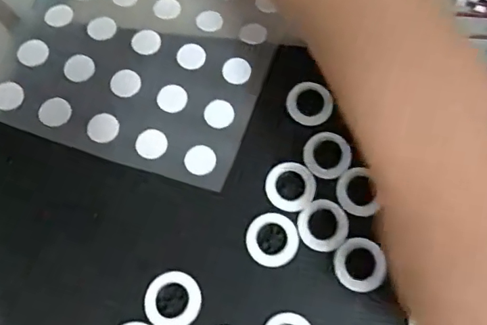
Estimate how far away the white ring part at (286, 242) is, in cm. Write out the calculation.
Edges: (272, 212), (272, 268)
Physical span ≈ 3.2 cm
Apparent span = 268 - 212 = 56 px
Focal length ≈ 470 px
Distance from the camera = focal length × physical span / apparent span = 470 × 3.2 / 56 = 26.9 cm
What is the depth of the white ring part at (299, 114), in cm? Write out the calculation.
Edges: (285, 104), (333, 104)
Physical span ≈ 3.0 cm
Apparent span = 333 - 285 = 48 px
Distance from the camera = focal length × physical span / apparent span = 470 × 3.0 / 48 = 29.4 cm
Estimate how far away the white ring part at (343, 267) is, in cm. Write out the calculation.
Edges: (359, 237), (359, 293)
Physical span ≈ 3.1 cm
Apparent span = 293 - 237 = 56 px
Distance from the camera = focal length × physical span / apparent span = 470 × 3.1 / 56 = 26.0 cm
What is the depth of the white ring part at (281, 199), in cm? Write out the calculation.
Edges: (264, 187), (316, 187)
Physical span ≈ 3.0 cm
Apparent span = 316 - 264 = 52 px
Distance from the camera = focal length × physical span / apparent span = 470 × 3.0 / 52 = 27.1 cm
